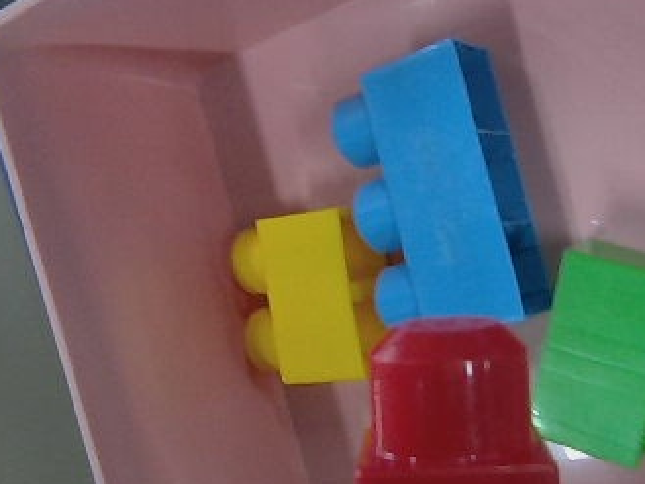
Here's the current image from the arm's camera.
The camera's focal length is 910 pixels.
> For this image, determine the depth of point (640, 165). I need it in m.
0.302 metres, roughly.
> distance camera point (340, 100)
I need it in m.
I'd estimate 0.333 metres.
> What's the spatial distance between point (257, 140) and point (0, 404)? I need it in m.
0.215 metres
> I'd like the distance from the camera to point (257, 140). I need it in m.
Looks like 0.382 metres.
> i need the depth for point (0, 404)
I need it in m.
0.484 metres.
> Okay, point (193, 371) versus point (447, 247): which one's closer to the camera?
Point (447, 247), it seems.
